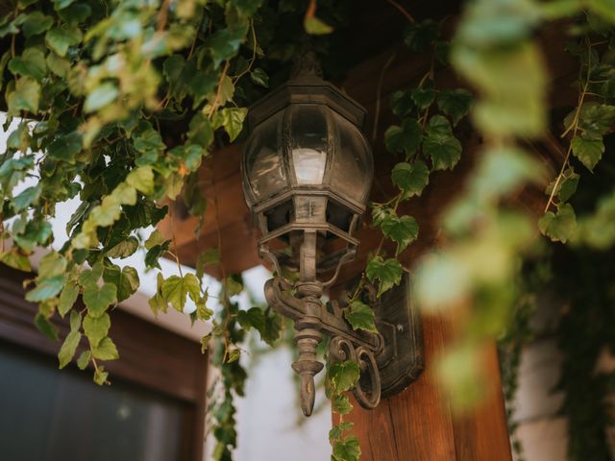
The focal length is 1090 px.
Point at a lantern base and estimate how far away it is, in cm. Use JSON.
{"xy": [399, 339], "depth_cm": 149.6}
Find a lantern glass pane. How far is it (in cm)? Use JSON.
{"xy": [265, 159], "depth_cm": 137.4}
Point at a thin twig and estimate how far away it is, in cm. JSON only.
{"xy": [381, 94], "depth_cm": 162.1}
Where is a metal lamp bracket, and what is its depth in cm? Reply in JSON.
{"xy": [346, 343], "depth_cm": 140.0}
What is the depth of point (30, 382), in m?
1.891
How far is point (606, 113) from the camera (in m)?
1.384
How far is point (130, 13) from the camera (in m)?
1.059
